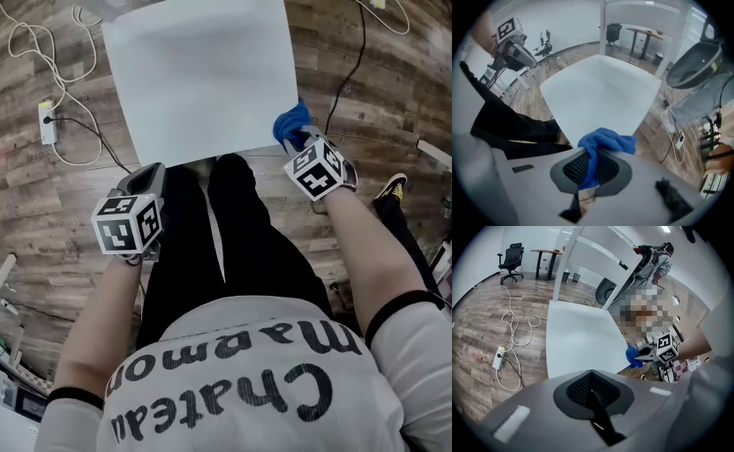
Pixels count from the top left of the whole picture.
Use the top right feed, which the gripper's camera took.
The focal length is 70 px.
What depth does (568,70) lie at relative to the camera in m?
0.269

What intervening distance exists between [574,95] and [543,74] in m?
1.800

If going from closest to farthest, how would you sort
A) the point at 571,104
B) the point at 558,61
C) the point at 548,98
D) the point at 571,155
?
the point at 571,155
the point at 571,104
the point at 548,98
the point at 558,61

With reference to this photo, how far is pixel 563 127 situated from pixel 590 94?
0.115m

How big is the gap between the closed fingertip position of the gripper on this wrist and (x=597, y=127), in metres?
0.045

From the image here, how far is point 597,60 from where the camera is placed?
0.290 metres

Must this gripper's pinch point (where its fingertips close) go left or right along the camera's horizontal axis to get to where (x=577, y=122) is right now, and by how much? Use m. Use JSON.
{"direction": "left", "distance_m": 0.031}

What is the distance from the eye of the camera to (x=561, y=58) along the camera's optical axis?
62.08 inches

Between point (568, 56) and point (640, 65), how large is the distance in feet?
6.524

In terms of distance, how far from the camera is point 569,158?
0.069 meters

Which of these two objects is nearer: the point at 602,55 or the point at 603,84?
the point at 603,84

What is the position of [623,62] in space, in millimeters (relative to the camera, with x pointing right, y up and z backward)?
(143, 252, -263)

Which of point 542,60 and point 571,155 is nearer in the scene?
point 571,155

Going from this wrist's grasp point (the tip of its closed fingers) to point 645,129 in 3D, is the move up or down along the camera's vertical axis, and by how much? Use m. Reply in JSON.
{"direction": "down", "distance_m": 0.090}

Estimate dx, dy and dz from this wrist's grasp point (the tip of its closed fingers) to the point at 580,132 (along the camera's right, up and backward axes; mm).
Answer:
(-22, 11, -35)

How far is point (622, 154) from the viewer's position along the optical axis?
0.244ft

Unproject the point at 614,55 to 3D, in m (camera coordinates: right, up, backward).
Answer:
(0.536, 1.512, -1.350)

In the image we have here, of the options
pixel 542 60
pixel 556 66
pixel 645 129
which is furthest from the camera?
pixel 542 60

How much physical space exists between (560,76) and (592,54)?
184.7 cm

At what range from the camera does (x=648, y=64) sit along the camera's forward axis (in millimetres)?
1136

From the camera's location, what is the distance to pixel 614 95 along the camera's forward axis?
174mm

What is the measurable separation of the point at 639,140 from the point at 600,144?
0.585 m

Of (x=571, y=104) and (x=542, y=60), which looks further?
(x=542, y=60)

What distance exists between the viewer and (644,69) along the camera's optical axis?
1.004m

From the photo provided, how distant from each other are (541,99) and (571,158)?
1.120 m

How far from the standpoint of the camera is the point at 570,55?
160.0cm

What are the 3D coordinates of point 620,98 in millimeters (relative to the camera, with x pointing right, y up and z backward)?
(72, 40, -168)
